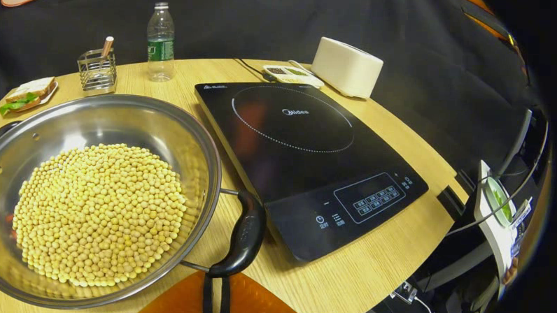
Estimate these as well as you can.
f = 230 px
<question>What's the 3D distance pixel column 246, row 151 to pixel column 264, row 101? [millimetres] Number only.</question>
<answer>147</answer>
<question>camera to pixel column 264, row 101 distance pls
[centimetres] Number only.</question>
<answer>36.2</answer>
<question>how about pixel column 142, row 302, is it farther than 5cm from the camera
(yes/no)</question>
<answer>yes</answer>
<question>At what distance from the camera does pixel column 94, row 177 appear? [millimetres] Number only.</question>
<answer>185</answer>
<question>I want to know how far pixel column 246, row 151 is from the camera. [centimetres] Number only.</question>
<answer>25.1</answer>
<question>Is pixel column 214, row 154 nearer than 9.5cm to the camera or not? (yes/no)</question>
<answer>no</answer>
